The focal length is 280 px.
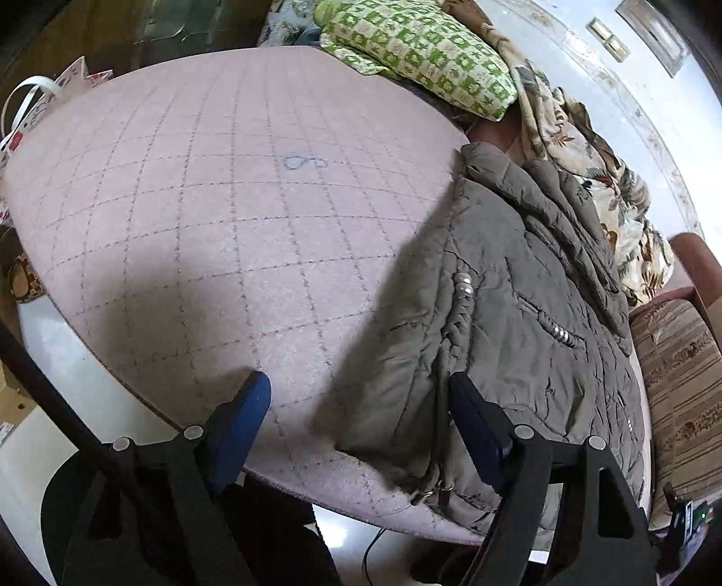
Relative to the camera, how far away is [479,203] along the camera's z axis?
0.807 ft

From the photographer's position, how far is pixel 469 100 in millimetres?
462

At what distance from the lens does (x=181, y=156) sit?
152 millimetres

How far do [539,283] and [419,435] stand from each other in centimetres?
19.6

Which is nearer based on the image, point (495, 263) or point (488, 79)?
point (495, 263)

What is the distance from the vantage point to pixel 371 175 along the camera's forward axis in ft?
0.771

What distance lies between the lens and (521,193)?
29.6 cm

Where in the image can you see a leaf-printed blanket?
(582,158)

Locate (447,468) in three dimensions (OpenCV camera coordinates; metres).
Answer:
(0.038, 0.072, 0.101)

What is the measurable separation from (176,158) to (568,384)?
34.9cm

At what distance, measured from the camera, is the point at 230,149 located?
0.175m

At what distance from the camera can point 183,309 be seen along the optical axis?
0.117m

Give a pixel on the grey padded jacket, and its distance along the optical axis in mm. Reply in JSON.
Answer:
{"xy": [519, 342], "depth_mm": 159}

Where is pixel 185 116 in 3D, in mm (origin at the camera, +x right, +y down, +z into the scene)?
(-161, -171, 176)

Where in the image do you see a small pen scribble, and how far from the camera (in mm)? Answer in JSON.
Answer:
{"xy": [301, 160], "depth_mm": 201}

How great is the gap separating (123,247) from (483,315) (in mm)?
211

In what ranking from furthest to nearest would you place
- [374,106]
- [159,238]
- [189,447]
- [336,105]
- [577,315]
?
[374,106] > [336,105] > [577,315] > [159,238] > [189,447]

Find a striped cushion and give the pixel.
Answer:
(682, 383)

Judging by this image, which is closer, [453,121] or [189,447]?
[189,447]

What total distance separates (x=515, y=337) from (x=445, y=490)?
0.105 m

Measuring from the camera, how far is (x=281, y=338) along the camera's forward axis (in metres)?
0.132

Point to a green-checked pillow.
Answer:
(424,54)

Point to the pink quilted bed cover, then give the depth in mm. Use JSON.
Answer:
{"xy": [202, 217], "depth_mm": 139}
